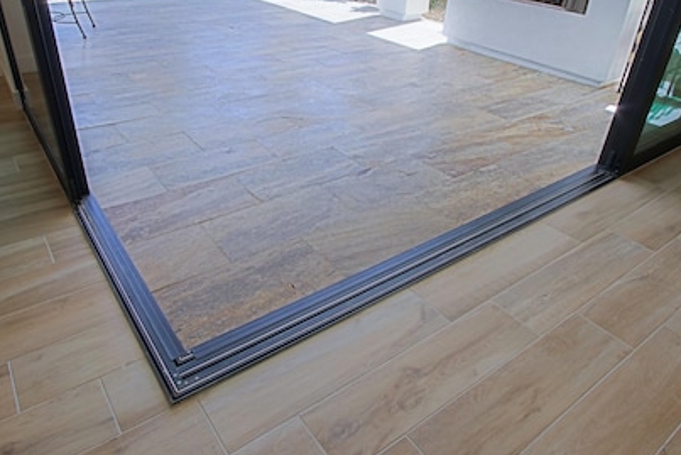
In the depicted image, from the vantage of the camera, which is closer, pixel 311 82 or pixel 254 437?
pixel 254 437

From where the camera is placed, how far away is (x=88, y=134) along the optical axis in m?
2.66

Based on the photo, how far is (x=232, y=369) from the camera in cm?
143

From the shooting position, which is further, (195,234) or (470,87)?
(470,87)

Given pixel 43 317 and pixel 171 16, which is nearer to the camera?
pixel 43 317

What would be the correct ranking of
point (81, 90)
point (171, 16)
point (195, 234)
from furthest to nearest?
point (171, 16), point (81, 90), point (195, 234)

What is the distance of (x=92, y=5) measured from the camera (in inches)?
213

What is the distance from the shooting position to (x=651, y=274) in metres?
1.91

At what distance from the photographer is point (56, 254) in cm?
181

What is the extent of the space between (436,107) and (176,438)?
2563 mm

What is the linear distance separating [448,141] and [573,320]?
54.4 inches

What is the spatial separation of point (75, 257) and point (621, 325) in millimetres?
1847

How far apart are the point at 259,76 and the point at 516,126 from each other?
5.87 feet

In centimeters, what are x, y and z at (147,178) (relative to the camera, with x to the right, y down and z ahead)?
(-89, -23, 229)

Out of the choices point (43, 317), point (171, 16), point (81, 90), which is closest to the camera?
point (43, 317)

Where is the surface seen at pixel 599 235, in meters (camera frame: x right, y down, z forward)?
(1.03, 0.03, 2.09)

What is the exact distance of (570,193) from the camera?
2341 mm

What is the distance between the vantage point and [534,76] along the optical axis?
3917 mm

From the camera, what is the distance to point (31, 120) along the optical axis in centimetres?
270

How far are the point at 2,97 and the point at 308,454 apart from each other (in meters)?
2.99

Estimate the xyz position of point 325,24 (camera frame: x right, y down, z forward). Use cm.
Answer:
(-16, -208, 504)

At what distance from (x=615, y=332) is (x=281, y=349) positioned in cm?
104

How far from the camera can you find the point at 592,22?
3609 mm
